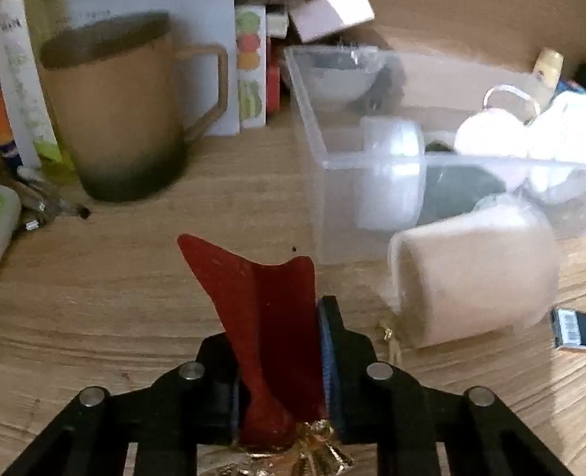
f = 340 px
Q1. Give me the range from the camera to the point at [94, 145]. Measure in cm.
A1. 17.5

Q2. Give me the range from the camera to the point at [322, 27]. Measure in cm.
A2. 25.4

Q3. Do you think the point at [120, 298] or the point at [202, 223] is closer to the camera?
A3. point at [120, 298]

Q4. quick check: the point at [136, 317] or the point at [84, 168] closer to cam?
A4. point at [136, 317]

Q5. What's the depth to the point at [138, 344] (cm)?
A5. 14.7

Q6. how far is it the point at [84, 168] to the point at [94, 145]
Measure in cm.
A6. 2.5

